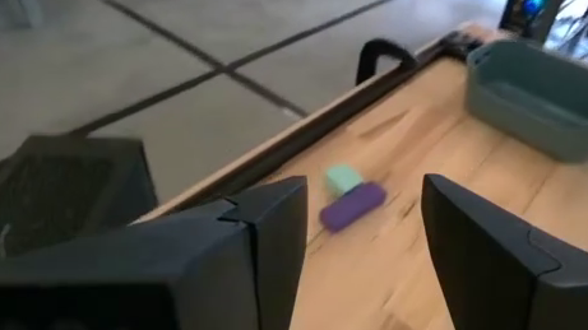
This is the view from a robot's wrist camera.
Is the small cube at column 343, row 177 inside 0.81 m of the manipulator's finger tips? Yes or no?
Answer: Yes.
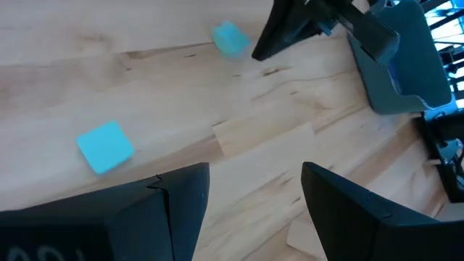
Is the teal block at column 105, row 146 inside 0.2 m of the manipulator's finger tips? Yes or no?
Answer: Yes.
